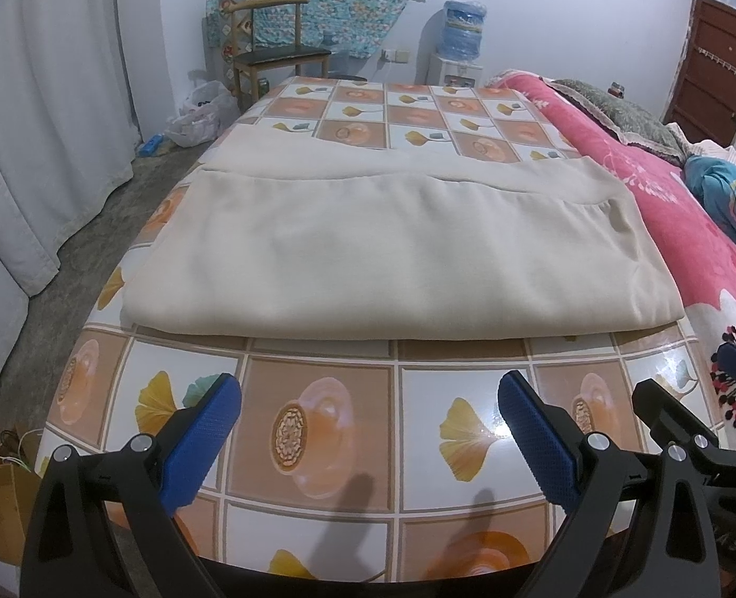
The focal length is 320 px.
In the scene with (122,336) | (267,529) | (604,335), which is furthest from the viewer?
(604,335)

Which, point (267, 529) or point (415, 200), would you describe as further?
point (415, 200)

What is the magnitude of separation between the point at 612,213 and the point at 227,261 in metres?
0.380

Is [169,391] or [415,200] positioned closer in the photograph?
[169,391]

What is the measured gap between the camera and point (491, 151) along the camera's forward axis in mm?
414

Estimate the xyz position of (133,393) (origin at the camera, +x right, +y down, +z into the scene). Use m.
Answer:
(-0.163, 0.068, 0.176)

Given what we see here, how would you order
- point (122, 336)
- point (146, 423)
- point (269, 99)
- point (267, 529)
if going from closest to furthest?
1. point (267, 529)
2. point (146, 423)
3. point (122, 336)
4. point (269, 99)

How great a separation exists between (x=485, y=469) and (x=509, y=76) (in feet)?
3.046

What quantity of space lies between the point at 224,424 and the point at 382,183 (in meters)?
0.216

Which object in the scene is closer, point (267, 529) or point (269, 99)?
point (267, 529)

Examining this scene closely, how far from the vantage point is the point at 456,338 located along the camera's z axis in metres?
0.204

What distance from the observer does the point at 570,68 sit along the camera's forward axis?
1.490 m

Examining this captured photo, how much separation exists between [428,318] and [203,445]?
148 millimetres

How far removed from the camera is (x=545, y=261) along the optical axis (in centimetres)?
21.9

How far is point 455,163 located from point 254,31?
6.472ft

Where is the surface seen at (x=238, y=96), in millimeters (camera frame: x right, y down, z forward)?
(-700, -1082, 1388)

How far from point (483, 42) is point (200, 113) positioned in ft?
5.613

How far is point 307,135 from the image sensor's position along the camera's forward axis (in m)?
0.404

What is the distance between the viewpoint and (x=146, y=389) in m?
0.179

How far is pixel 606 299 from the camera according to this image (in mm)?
203

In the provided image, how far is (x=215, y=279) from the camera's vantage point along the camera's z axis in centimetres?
21.0

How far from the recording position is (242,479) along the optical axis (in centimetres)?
15.7

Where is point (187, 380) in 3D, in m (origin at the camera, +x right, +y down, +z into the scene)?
(-0.121, 0.056, 0.189)
